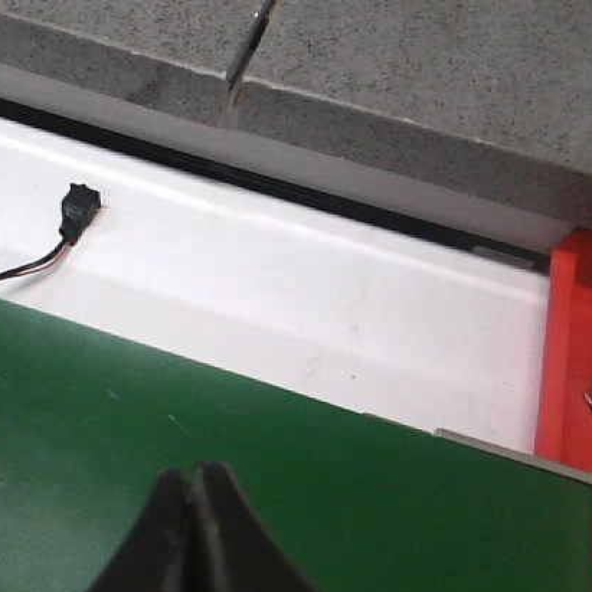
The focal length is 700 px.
[INFO] forward end effector travel left to the black connector at (81, 205): 35.5 centimeters.
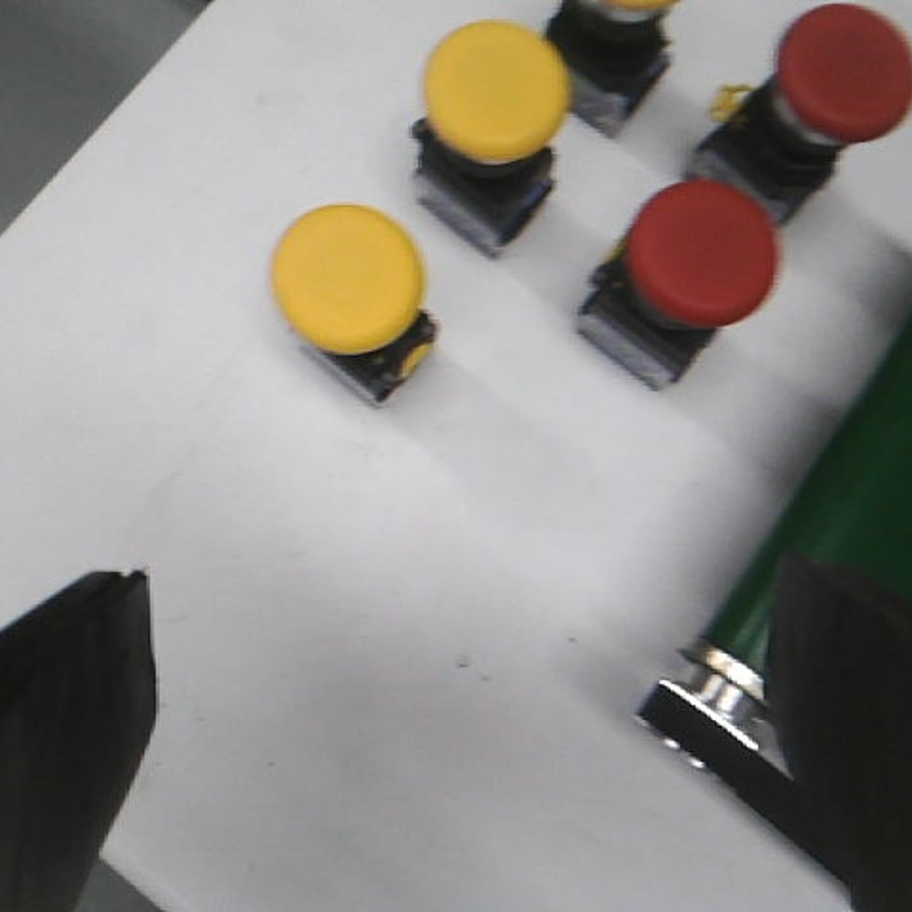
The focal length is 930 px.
[INFO] forward end effector travel left to the red button at (702, 255): 13.4 centimeters.
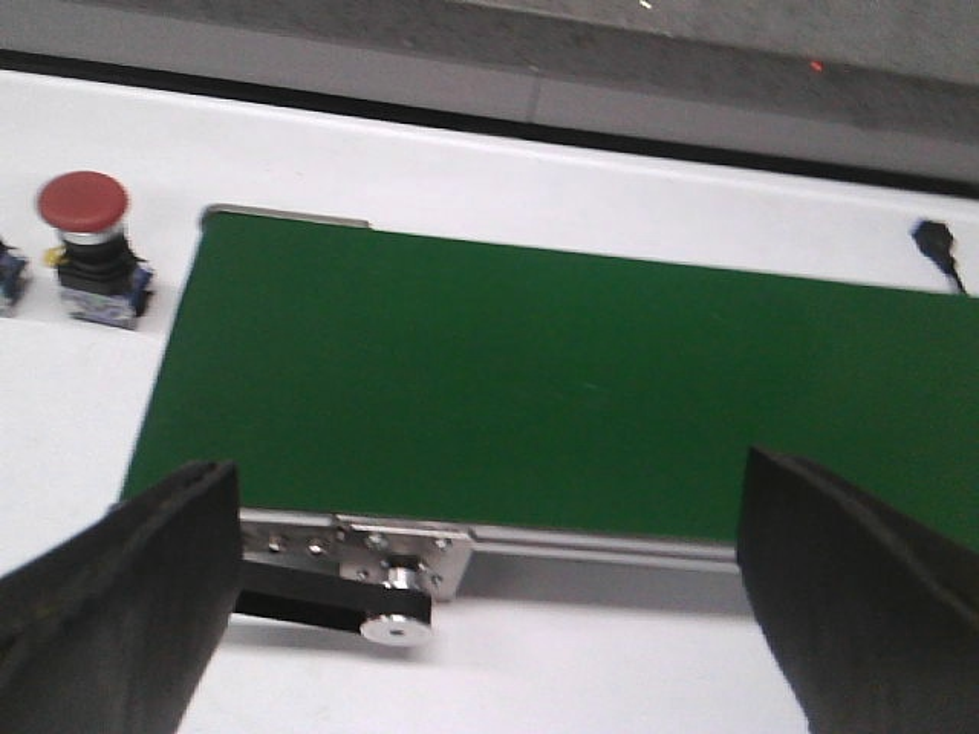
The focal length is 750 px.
[INFO] forward end effector travel left to the red button: 25.3 centimeters.
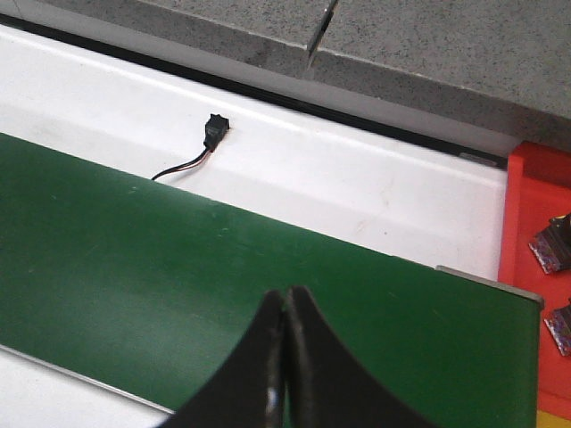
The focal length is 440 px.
[INFO] forward end effector travel left to the black connector at (217, 127): 35.6 centimeters.
